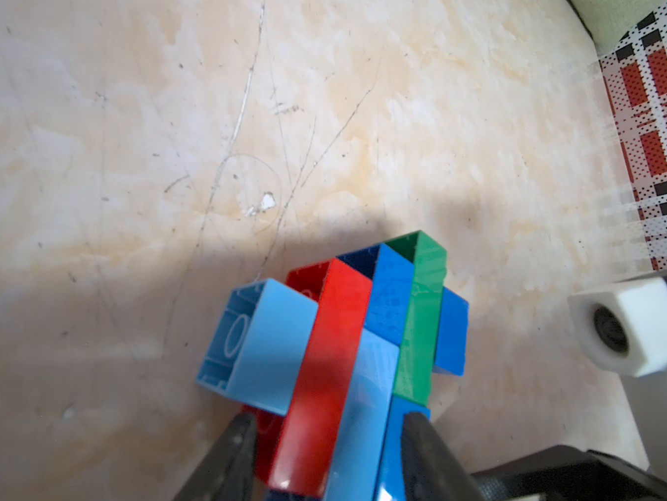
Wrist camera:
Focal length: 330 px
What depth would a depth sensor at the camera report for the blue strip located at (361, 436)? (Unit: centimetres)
roughly 10.5 cm
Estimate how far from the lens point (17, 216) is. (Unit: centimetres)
roughly 8.9 cm
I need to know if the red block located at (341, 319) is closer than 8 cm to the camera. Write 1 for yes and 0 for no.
0
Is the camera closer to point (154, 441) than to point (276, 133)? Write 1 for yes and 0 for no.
1
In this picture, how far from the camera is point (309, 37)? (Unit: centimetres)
roughly 16.6 cm
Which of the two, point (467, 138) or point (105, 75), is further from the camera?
point (467, 138)
